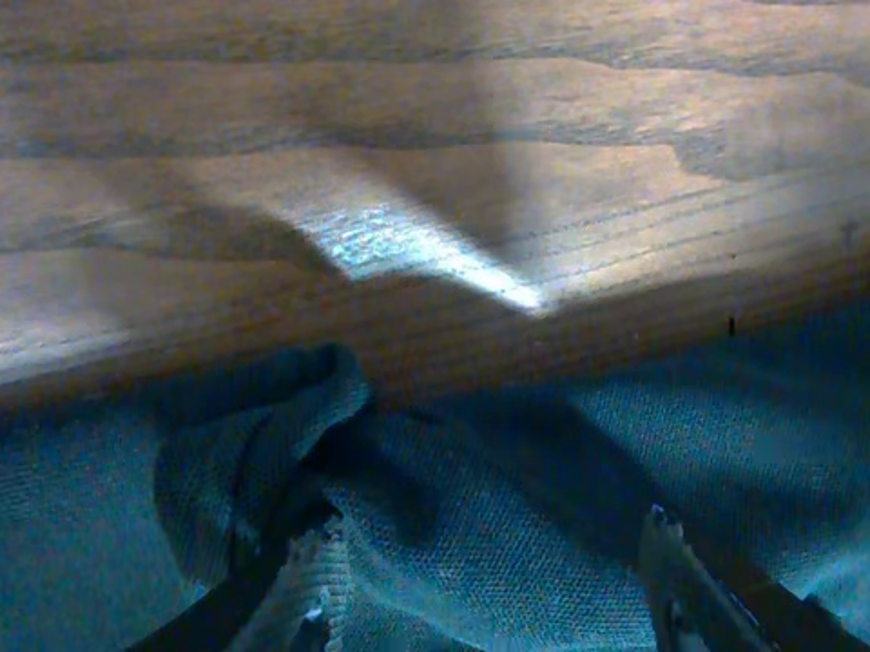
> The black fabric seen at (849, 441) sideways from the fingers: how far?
8.4 centimetres to the right.
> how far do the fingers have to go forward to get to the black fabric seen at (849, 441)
Roughly 4.2 centimetres.
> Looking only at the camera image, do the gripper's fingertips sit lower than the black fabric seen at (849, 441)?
Yes.
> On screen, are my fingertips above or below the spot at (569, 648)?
Above.
